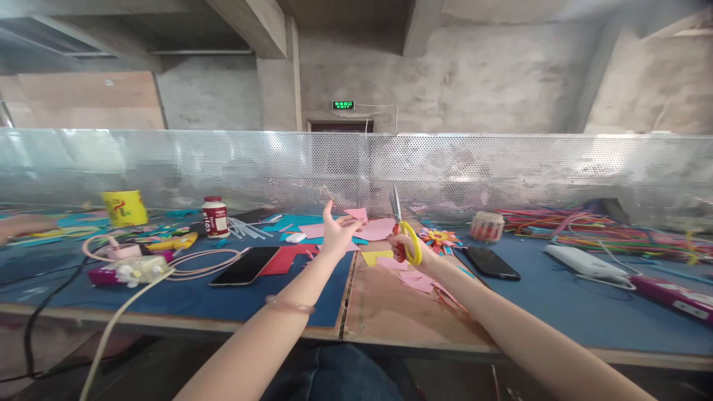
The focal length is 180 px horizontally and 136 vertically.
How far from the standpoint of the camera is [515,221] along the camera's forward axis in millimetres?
701

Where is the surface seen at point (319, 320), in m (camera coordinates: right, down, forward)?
(-0.056, 0.227, 0.248)

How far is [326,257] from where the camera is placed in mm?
297

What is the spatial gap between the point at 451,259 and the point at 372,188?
18.26 inches

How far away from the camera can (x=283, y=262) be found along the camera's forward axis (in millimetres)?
403

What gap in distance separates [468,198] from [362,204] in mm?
488

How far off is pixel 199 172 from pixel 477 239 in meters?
1.50

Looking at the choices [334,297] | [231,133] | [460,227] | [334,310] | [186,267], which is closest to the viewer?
[334,310]

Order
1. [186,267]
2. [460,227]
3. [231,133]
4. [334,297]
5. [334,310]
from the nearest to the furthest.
[334,310] → [334,297] → [186,267] → [460,227] → [231,133]

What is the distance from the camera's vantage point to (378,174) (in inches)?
30.19

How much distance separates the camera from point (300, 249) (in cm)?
47.2

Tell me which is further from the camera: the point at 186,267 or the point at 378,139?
the point at 378,139

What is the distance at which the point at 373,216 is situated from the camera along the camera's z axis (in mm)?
828

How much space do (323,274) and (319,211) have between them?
23.95 inches

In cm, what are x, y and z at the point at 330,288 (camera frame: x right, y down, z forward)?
(-5.2, 21.4, 31.9)

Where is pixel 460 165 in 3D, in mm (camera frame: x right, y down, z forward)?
(424, -192, 734)

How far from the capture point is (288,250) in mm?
468

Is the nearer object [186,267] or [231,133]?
[186,267]

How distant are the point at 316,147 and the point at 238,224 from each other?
55.8 centimetres

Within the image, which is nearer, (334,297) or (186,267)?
(334,297)

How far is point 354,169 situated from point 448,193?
0.45 metres

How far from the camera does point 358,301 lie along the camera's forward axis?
29.8cm

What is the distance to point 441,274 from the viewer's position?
28.8 centimetres
